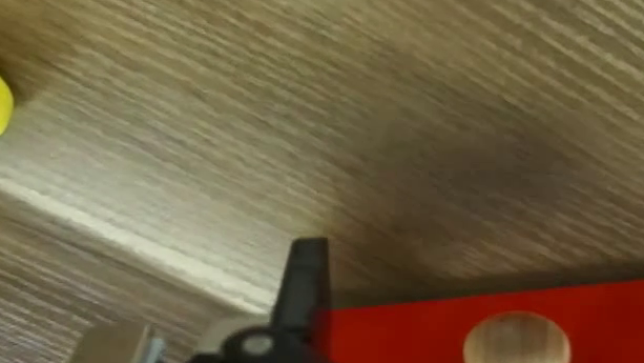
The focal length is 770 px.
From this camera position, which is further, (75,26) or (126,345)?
(75,26)

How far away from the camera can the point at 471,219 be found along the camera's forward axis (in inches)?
8.73

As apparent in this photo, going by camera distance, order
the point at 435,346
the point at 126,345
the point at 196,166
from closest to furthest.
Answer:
the point at 126,345 → the point at 435,346 → the point at 196,166

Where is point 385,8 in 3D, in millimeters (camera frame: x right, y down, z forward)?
(16, -45, 199)

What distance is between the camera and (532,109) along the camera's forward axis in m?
0.205

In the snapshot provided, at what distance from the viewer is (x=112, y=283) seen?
0.248 m

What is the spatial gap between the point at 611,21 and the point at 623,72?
14 millimetres

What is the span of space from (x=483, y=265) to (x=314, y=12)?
0.090m

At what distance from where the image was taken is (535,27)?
7.68 inches

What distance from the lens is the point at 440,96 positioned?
20.7cm

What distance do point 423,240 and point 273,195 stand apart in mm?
46

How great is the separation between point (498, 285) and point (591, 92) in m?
0.066

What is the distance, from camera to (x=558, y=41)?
195 millimetres

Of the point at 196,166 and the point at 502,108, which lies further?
the point at 196,166

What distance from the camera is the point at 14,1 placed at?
213mm

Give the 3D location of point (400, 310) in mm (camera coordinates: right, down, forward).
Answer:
(24, 39, 230)

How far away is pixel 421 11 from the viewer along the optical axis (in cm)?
19.8

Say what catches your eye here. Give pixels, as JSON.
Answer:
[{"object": "round wooden knob", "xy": [516, 357]}]
